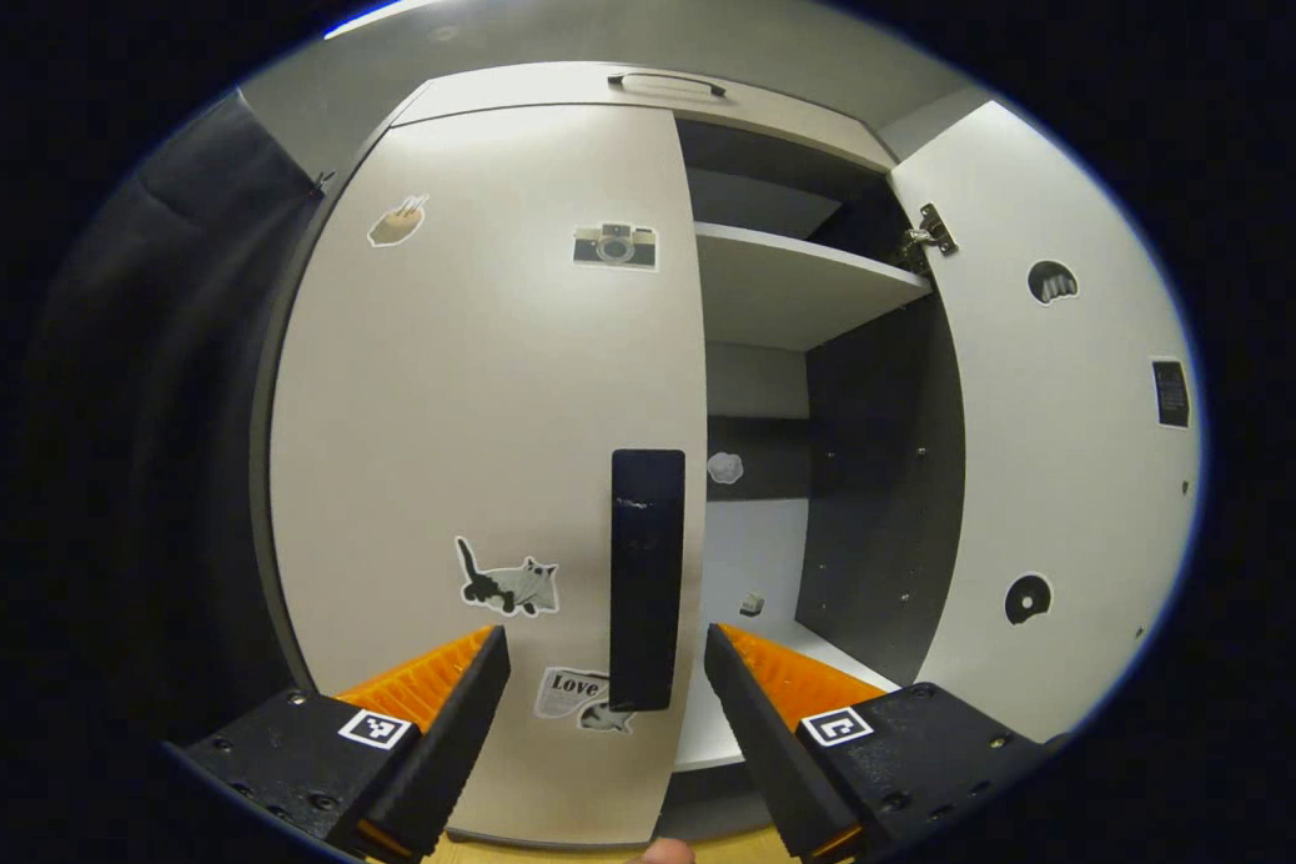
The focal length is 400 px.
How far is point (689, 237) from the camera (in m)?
0.186
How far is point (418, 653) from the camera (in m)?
0.177
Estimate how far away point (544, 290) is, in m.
0.181
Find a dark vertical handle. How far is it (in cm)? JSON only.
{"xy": [648, 470], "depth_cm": 15.0}
